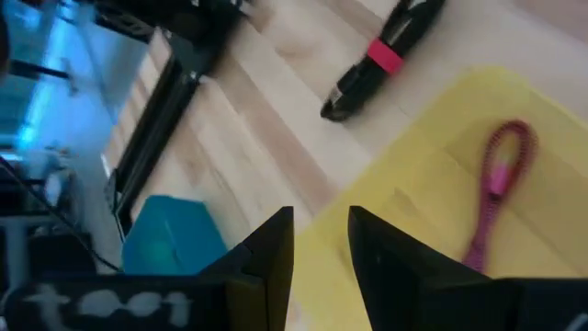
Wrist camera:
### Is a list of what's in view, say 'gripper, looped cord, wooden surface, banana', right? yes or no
No

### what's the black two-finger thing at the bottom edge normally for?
gripping and picking up objects

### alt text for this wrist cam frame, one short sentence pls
Black gripper fingers over a wooden surface with a yellow tray-like item, a dark red looped cord and a teal object.

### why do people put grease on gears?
It cuts friction and wear between the teeth as they mesh.

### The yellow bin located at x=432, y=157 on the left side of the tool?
Nope.

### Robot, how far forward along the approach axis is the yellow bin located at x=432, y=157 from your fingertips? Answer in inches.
Approx. 4.7 inches.

